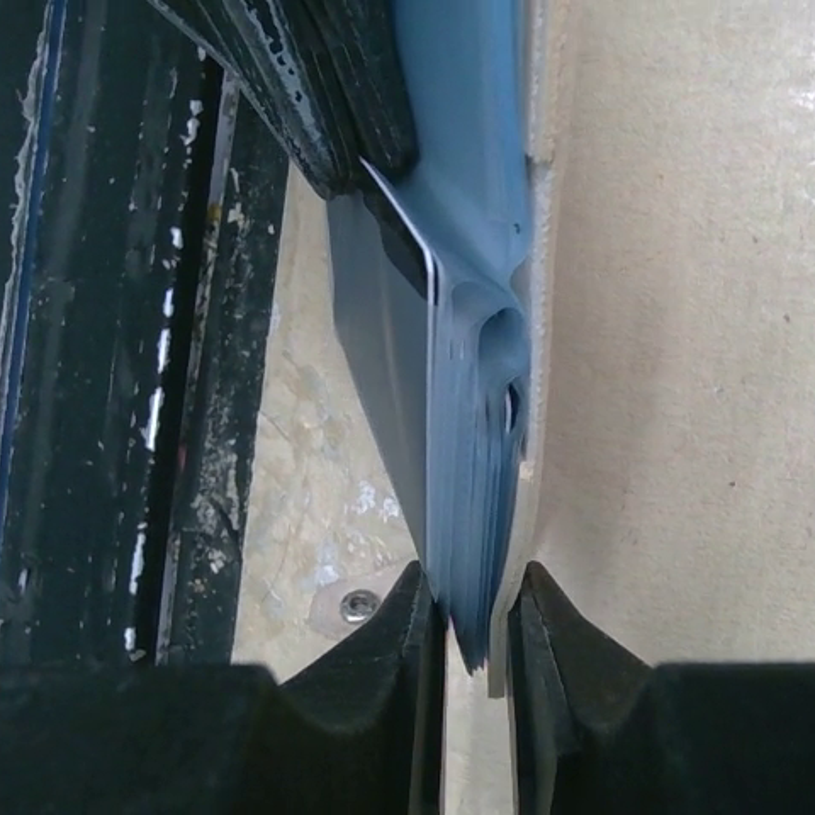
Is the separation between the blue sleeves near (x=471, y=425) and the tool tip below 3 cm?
no

